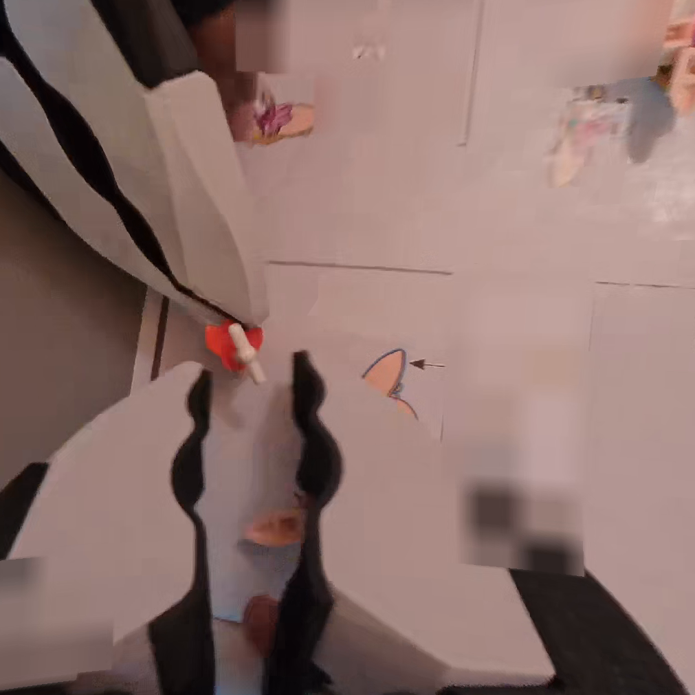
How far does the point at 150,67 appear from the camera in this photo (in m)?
0.102

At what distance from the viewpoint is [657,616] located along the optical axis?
0.451ft

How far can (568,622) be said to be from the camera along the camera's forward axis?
0.230ft

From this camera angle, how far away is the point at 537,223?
161 millimetres

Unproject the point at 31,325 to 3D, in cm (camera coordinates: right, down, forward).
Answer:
(-10.1, -0.6, 16.3)

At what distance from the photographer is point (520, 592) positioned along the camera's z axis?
0.240 ft

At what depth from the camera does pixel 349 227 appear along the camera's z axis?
16.4 cm

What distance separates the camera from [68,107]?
0.127 m

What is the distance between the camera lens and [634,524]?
0.143m

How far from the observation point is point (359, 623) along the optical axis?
0.215 ft
